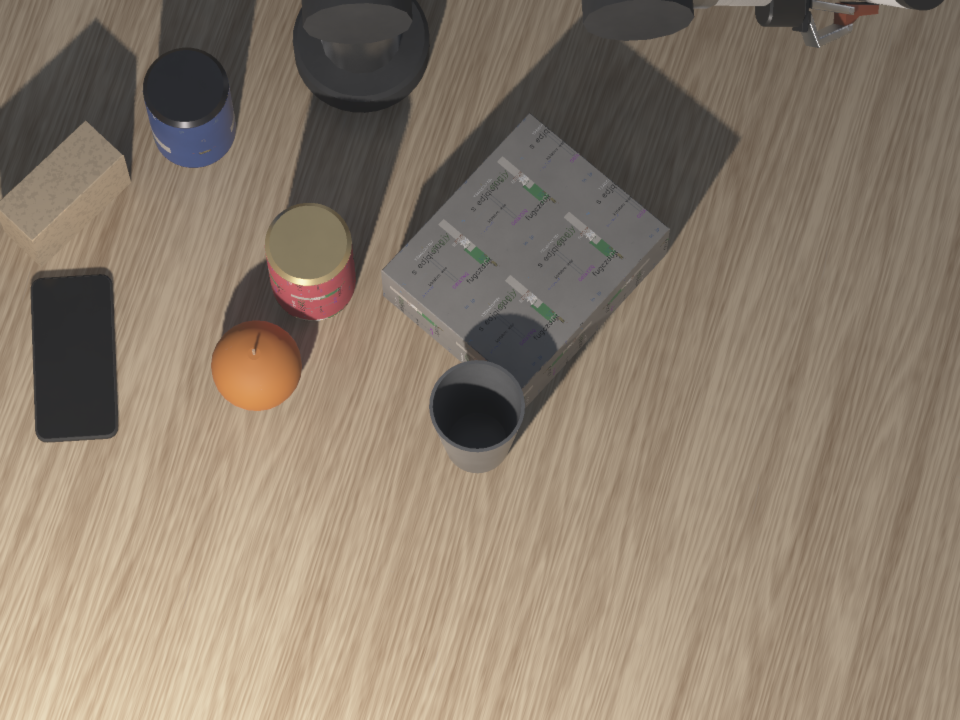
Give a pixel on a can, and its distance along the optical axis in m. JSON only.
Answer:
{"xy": [189, 107], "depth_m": 3.291}

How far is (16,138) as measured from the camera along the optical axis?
11.154 ft

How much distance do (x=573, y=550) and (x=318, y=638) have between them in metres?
0.23

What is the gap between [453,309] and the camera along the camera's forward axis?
129.00 inches

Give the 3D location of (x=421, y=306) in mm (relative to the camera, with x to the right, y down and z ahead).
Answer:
(-50, -46, 3283)

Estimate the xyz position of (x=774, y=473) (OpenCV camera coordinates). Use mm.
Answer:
(254, 98, 3310)

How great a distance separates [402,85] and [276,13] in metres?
0.14

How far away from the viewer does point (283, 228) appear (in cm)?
325.9

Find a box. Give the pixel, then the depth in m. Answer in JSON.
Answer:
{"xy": [525, 258], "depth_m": 3.290}

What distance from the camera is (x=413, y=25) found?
11.129ft

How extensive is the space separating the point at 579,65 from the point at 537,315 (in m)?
0.27

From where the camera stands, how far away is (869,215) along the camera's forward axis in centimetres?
337.7

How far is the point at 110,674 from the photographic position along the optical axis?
3261 mm

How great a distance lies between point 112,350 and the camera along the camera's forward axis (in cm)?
333.5

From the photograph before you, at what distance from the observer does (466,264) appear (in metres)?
3.29

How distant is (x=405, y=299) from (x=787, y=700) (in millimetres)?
473
